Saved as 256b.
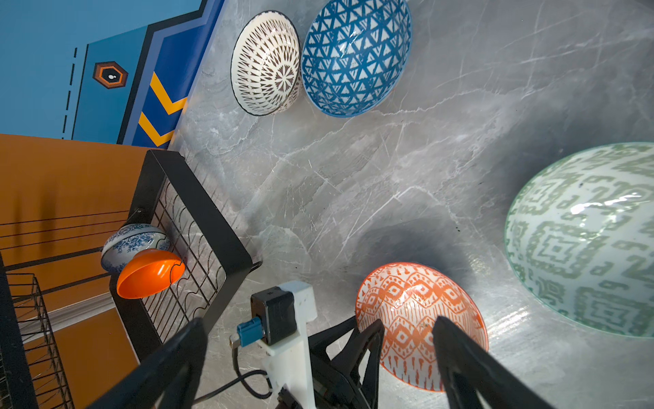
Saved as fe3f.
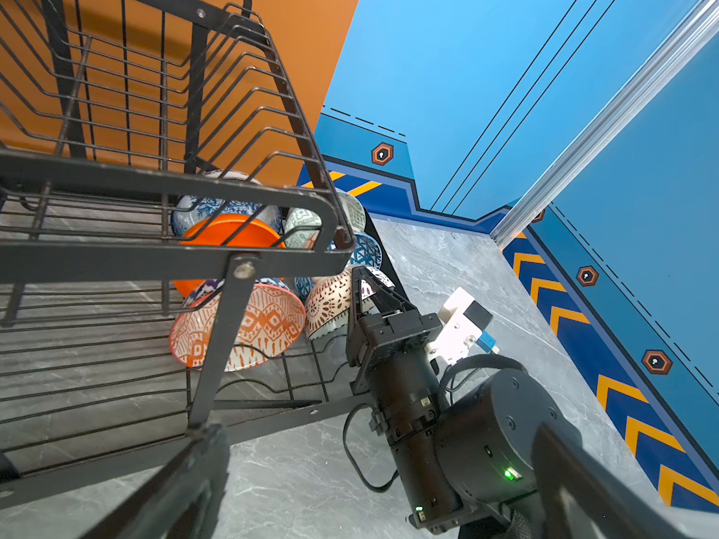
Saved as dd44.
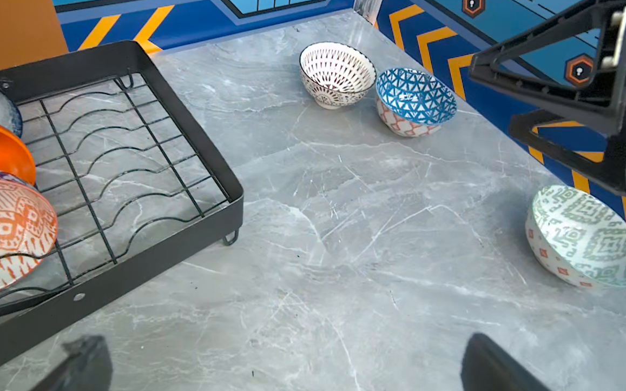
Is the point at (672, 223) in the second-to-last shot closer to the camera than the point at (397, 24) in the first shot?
nope
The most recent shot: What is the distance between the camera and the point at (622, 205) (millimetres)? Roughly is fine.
around 574mm
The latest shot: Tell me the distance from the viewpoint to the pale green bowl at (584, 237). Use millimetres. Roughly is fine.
around 475mm
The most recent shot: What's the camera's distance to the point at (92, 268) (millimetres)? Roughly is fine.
around 336mm
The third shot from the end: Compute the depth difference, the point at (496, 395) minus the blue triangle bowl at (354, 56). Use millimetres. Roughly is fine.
around -210mm
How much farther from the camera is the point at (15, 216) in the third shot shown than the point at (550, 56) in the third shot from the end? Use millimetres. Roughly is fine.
126mm
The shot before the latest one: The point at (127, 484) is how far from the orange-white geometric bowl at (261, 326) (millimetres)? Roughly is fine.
around 156mm
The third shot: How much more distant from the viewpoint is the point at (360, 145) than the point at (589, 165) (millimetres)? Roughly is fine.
around 258mm
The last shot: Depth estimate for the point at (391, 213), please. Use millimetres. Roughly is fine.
around 461mm
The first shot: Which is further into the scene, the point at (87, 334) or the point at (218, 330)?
the point at (87, 334)
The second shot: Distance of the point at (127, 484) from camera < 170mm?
nope
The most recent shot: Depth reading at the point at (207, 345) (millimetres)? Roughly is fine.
around 339mm
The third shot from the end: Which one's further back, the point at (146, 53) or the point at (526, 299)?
the point at (146, 53)
